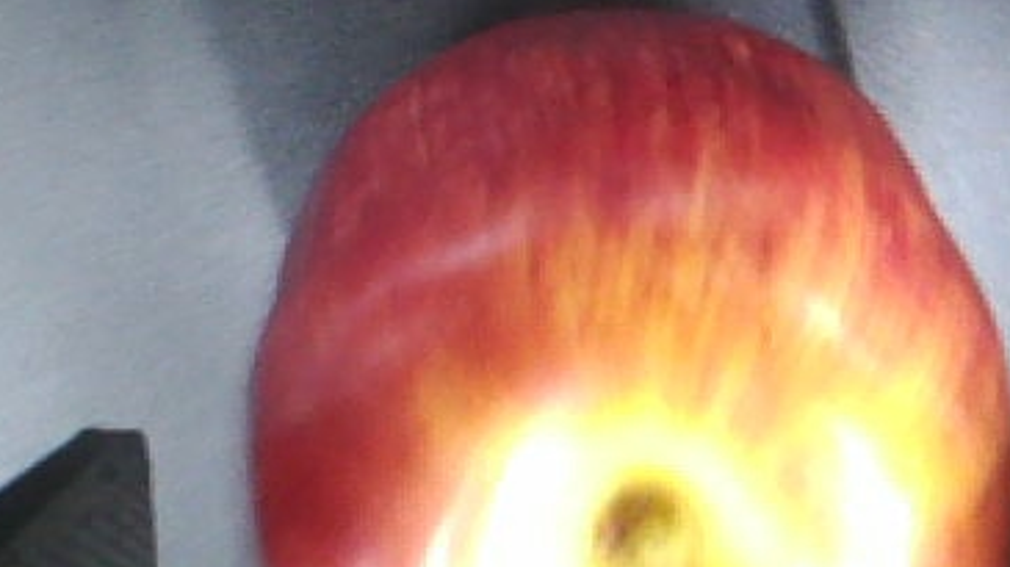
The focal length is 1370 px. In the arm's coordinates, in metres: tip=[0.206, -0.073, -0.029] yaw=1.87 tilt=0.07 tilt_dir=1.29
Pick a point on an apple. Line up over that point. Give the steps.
Apple: at (635, 438)
Spot straight below the gripper: (605, 530)
Offset right in the picture ~ 0.002 m
Offset up in the picture ~ 0.015 m
Picture right, in the arm's axes = (cos(yaw), sin(yaw)) = (cos(1.87), sin(1.87)) = (-0.295, 0.956)
Picture up, in the arm's axes = (-sin(yaw), cos(yaw)) = (-0.956, -0.295)
Move = offset right * picture right + offset up * picture up = 0.002 * (-0.295, 0.956) + 0.015 * (-0.956, -0.295) = (-0.015, -0.003) m
Goal = tip + move = (0.206, -0.073) + (-0.015, -0.003) = (0.191, -0.076) m
Length of the move = sqrt((-0.015)**2 + (-0.003)**2) = 0.015 m
Lined up before the move (within 0.02 m)? 0.015 < 0.02, so yes
